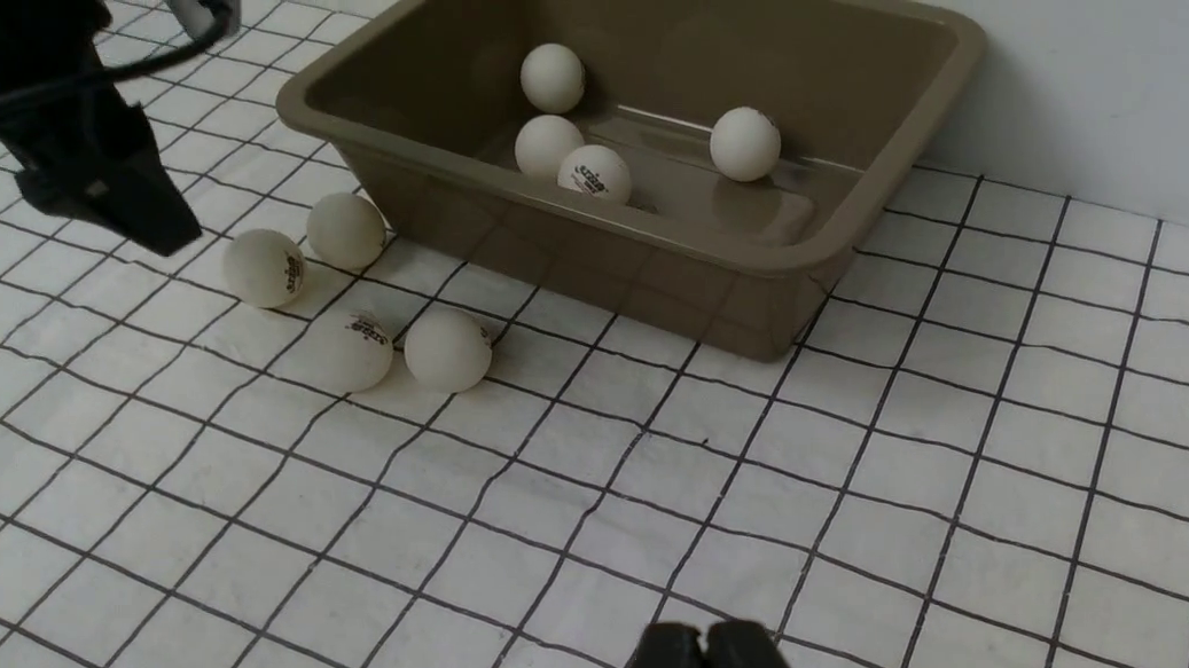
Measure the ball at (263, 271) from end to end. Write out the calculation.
True size: about 4.1 cm
Edge pixels: (263, 229), (263, 307)
Apparent size = 307 - 229 = 78 px
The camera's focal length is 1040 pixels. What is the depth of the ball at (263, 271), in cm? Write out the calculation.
Depth = focal length * true size / apparent size = 1040 * 4.1 / 78 = 54.7 cm
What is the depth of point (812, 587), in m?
0.427
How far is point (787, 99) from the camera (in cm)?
61.0
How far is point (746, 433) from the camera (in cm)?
48.8
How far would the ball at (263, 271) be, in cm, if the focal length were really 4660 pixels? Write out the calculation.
Depth = focal length * true size / apparent size = 4660 * 4.1 / 78 = 244.9 cm
